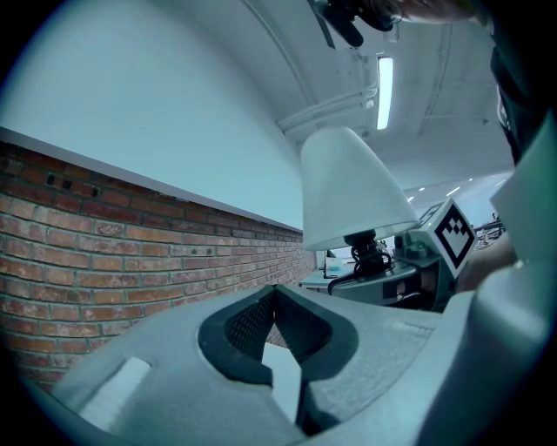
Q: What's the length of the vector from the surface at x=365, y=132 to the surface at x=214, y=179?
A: I get 2.495 meters.
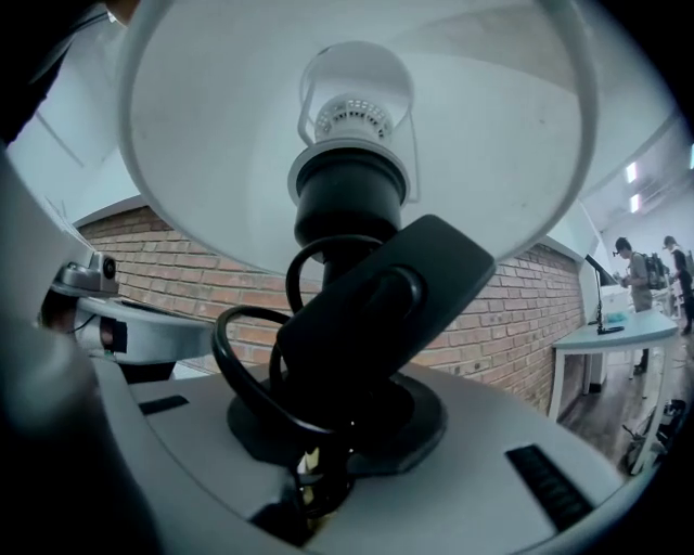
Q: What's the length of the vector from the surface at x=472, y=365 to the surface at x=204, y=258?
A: I get 1.116 meters.
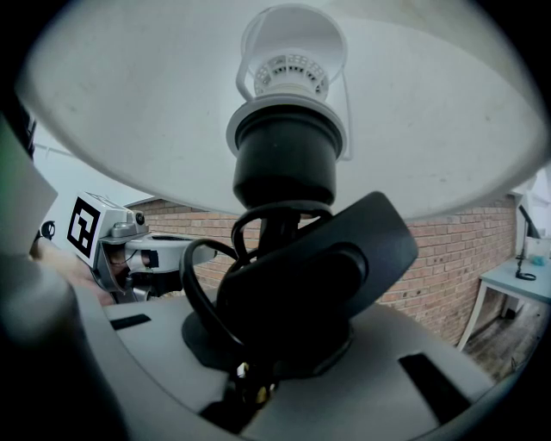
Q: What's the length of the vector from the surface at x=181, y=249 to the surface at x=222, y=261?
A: I get 0.754 meters.
